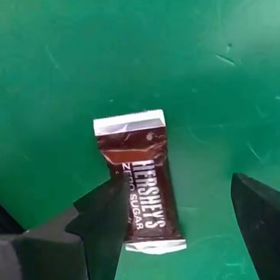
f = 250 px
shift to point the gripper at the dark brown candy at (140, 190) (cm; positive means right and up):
-1.9, -0.4
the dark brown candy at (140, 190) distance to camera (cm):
11.3
